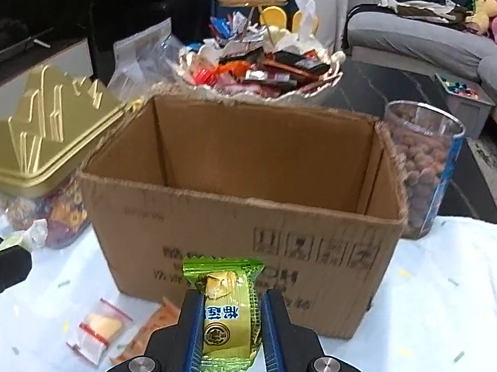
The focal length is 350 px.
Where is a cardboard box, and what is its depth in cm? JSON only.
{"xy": [300, 190], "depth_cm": 37.0}
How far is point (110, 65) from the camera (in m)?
1.80
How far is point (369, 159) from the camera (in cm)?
32.2
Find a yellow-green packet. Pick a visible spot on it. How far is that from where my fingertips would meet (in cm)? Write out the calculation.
Where the fingertips would meet: pixel (235, 301), depth ≈ 12.9 cm
Yellow-green packet: pixel (232, 330), depth ≈ 11.1 cm
Forward = object depth − fingertip depth = 11.1 − 12.9 = -1.8 cm
Right of the fingertips ≈ -0.1 cm
Down from the fingertips ≈ 0.5 cm
Total distance = √(forward² + right² + down²) = √((-1.8)² + (-0.1)² + 0.5²) = 1.9 cm
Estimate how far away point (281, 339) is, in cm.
9.2
